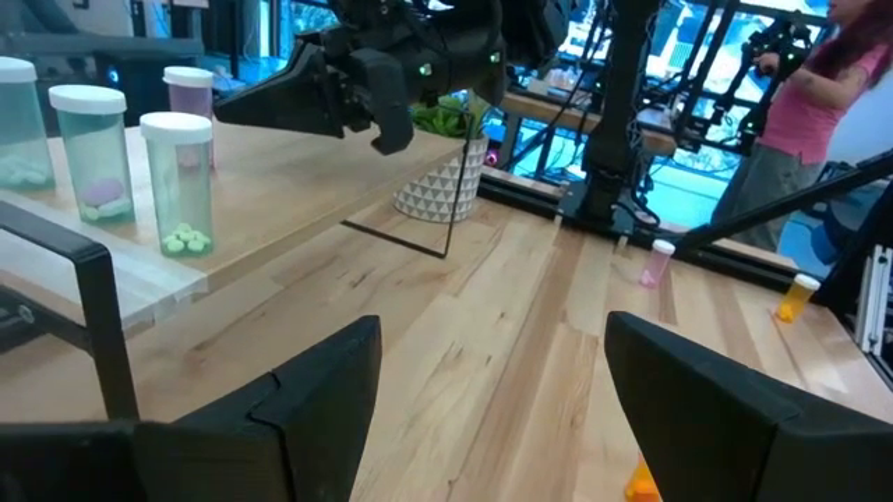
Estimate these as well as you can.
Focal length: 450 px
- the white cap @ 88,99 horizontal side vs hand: left
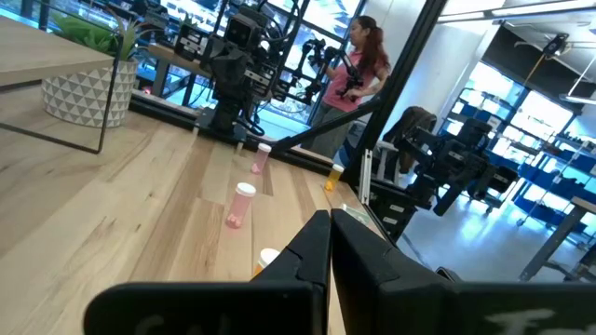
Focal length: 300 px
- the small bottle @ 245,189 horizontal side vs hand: left
